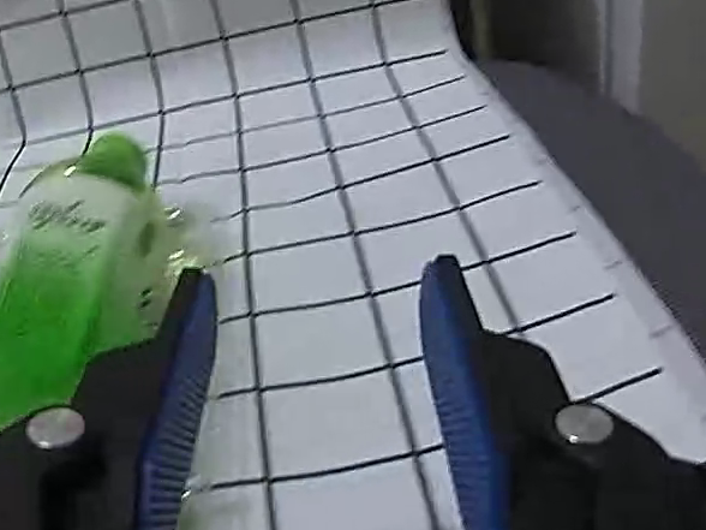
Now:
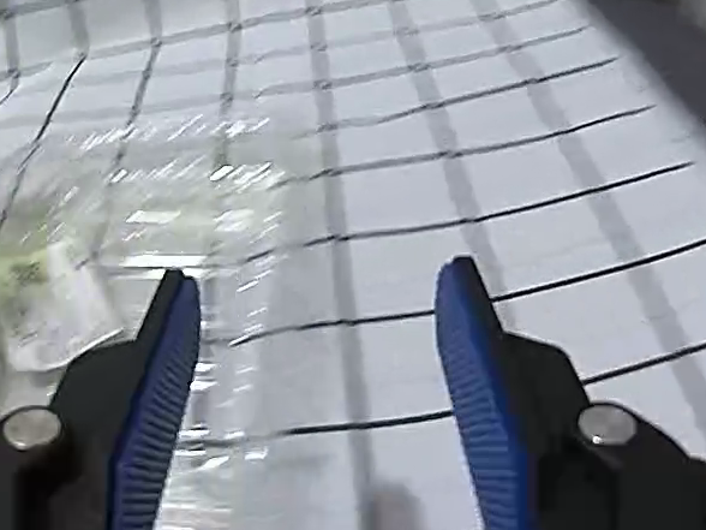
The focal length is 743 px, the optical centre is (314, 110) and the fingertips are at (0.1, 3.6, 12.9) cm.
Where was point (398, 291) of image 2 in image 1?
[303, 359]
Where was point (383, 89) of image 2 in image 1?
[298, 172]
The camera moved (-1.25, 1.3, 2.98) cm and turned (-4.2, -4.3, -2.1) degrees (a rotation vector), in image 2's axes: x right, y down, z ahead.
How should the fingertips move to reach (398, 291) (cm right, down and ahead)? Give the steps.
Same point in image 1: (303, 359)
Lens distortion: small
Without the rotation = (303, 359) rotated by (4.2, 4.3, 2.1) degrees = (351, 300)
Disparity in x = 351 - 398 = -47 px
Pixels from centre = 351 - 314 = 37 px
Depth = (focal length * move right - pixels from centre * move ahead) / disparity = (743 * (-1.25) - 37 * 2.98) / (-47) = (-928.75 - 110.26) / (-47) = -1039.01 / (-47) = 22.1 cm
Right of the camera ~ 2.6 cm
Down from the camera ~ 5.5 cm
Offset = (right, down, depth) - fingertips = (2.6, 5.5, 22.1) - (0.1, 3.6, 12.9) = (2.5, 1.9, 9.2) cm
Between the fingers? no
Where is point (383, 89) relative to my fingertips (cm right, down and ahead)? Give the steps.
Same point in image 1: (298, 172)
Lens distortion: small
Without the rotation = (298, 172) rotated by (4.2, 4.3, 2.1) degrees = (353, 118)
Disparity in x = 353 - 383 = -30 px
Pixels from centre = 353 - 314 = 39 px
Depth = (focal length * move right - pixels from centre * move ahead) / disparity = (743 * (-1.25) - 39 * 2.98) / (-30) = (-928.75 - 116.22) / (-30) = -1044.97 / (-30) = 34.8 cm
Right of the camera = (x - centre x) * depth / focal length = (383 - 314) * 34.8 / 743 = 3.2 cm
Down from the camera = (y - centre y) * depth / focal length = (89 - 110) * 34.8 / 743 = -1.0 cm
Offset = (right, down, depth) - fingertips = (3.2, -1.0, 34.8) - (0.1, 3.6, 12.9) = (3.1, -4.6, 21.9) cm
Between the fingers? no
